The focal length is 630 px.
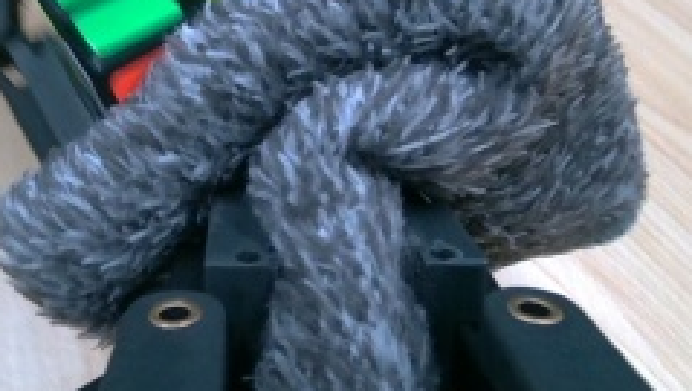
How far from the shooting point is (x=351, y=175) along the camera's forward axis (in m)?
0.08

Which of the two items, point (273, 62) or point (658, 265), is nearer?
point (273, 62)

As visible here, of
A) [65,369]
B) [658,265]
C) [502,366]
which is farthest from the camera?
[658,265]

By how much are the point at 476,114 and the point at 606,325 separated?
6.70 inches

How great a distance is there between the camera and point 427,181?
0.09m

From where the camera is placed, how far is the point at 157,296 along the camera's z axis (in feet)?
0.23

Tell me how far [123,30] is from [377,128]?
2.00 inches

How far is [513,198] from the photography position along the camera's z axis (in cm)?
9.4

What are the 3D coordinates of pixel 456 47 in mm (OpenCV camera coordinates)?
(14, -19, 81)

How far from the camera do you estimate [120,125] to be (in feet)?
0.26

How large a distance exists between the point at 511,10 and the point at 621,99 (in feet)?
0.08

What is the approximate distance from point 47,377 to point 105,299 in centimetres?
12.3

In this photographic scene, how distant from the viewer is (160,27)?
0.10 meters

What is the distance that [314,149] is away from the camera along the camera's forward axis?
0.08 m

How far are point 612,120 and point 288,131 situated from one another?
0.150 feet

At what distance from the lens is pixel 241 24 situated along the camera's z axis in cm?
7.6

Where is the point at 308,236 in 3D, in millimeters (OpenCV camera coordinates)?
(-5, 5, 77)

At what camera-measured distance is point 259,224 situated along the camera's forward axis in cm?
8.1

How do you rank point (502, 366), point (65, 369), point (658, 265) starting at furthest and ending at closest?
point (658, 265)
point (65, 369)
point (502, 366)

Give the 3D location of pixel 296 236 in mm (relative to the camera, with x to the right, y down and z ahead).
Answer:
(-6, 5, 77)

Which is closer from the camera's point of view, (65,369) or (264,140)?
(264,140)
